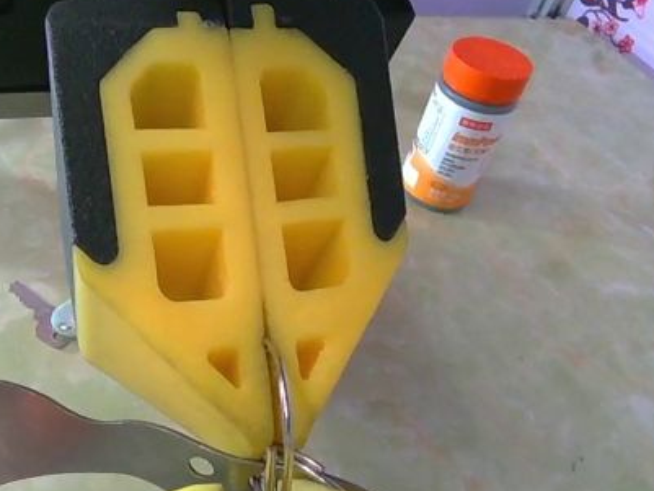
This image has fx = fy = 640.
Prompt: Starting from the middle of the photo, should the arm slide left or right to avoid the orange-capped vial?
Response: left

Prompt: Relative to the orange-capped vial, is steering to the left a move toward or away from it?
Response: away from

